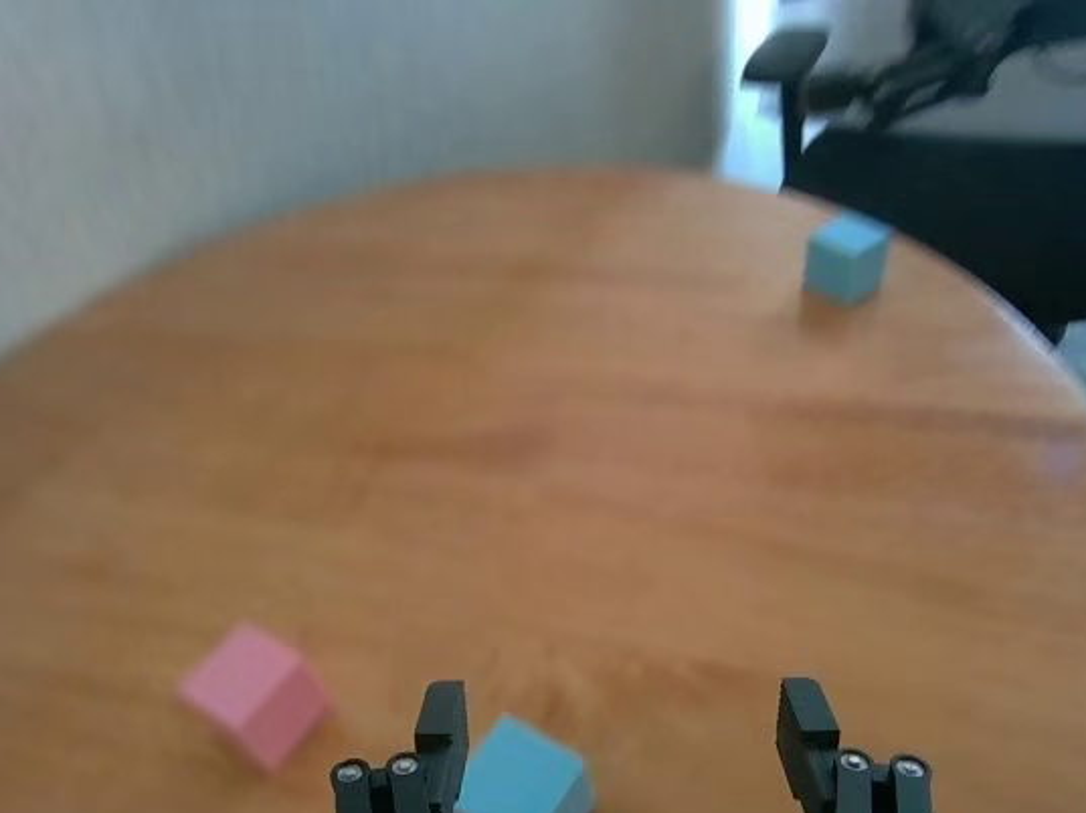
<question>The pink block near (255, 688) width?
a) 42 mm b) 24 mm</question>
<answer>a</answer>
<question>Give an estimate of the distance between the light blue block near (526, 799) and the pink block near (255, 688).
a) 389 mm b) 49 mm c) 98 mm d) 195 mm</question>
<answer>c</answer>
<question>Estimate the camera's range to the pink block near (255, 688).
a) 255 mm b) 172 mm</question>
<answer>a</answer>
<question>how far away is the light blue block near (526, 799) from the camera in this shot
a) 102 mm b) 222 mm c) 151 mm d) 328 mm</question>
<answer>b</answer>
